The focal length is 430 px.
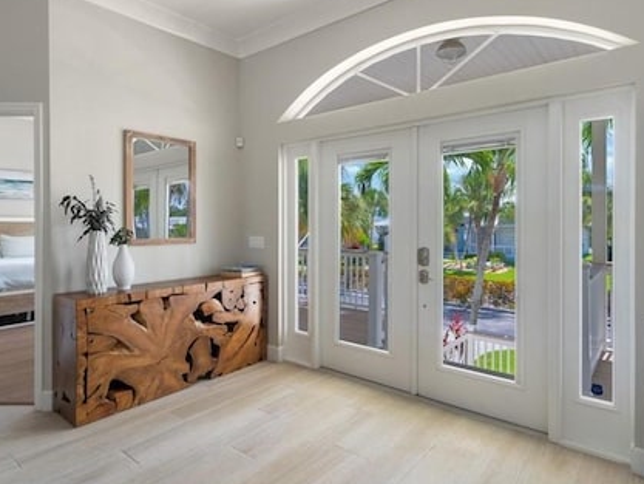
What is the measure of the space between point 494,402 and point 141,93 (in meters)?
3.42

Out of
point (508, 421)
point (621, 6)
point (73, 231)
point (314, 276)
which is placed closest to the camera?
point (621, 6)

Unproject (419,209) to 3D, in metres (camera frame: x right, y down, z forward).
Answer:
(0.70, -0.23, 3.00)

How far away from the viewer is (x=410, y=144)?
3.03 meters

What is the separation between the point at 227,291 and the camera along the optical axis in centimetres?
359

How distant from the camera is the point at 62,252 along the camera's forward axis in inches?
120

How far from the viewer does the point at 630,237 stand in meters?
2.11

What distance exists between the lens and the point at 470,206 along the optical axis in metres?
2.78

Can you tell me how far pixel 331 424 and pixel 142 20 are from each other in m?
3.29

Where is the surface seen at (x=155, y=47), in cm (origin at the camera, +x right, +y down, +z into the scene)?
(-134, -158, 349)

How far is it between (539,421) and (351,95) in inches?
105

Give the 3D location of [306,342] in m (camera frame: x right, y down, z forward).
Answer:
(-0.13, 0.87, 3.76)

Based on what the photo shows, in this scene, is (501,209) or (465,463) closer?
(465,463)

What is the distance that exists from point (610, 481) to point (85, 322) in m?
3.02

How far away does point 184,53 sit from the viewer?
369cm

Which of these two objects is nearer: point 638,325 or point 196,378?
point 638,325

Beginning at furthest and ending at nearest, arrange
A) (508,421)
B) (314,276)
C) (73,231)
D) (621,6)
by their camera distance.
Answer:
(314,276) → (73,231) → (508,421) → (621,6)

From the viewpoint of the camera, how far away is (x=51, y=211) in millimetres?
2995

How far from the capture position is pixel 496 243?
2676 millimetres

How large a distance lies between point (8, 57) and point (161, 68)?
39.3 inches

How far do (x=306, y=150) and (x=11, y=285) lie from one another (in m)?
4.11

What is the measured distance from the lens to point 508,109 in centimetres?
251

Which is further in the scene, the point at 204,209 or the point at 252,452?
the point at 204,209
